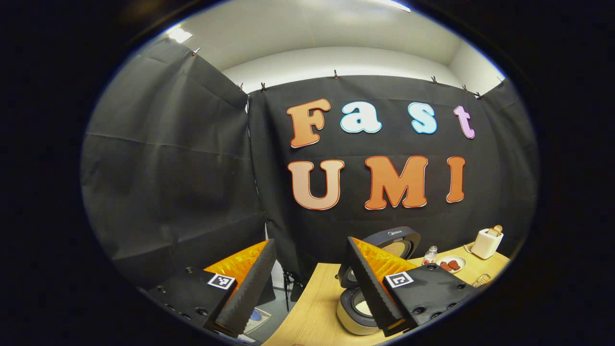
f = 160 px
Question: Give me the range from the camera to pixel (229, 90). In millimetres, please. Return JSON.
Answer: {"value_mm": 758}

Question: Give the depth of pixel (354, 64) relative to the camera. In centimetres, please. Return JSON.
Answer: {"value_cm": 84.2}

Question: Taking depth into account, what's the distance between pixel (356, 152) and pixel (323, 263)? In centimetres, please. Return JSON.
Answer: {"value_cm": 76.6}

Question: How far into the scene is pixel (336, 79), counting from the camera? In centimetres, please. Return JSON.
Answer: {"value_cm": 83.8}

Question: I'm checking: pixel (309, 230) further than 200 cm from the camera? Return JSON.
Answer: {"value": false}

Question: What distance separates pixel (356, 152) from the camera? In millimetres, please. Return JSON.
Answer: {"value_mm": 789}

